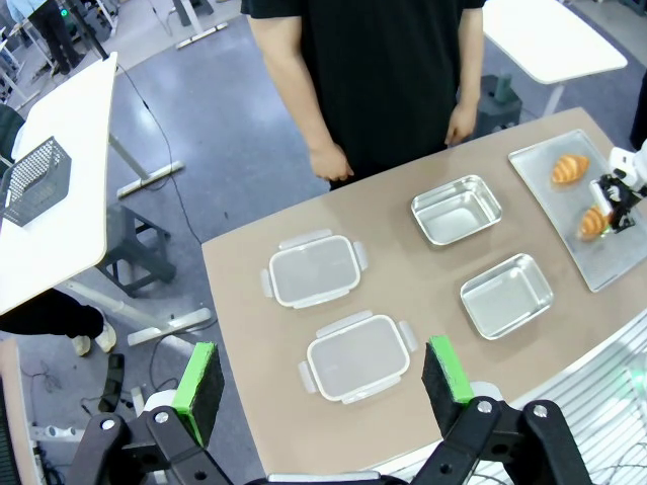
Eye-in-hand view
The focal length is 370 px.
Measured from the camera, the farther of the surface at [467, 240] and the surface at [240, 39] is the surface at [240, 39].
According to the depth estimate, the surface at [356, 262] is 79 centimeters from the camera.
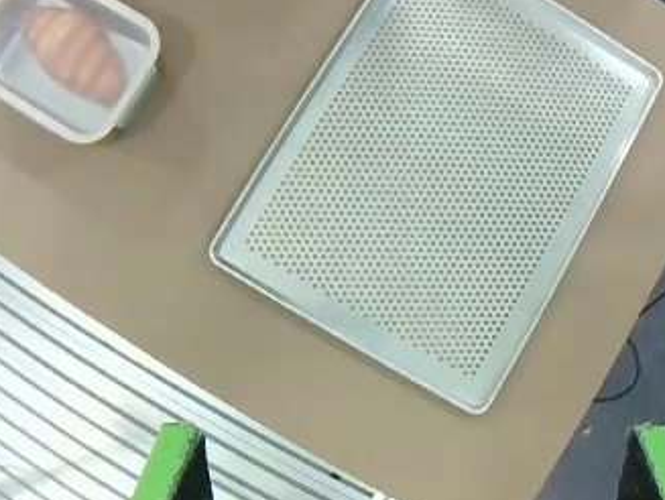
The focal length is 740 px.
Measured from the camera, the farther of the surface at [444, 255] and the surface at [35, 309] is the surface at [35, 309].
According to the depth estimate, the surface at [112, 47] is 70 centimeters from the camera.
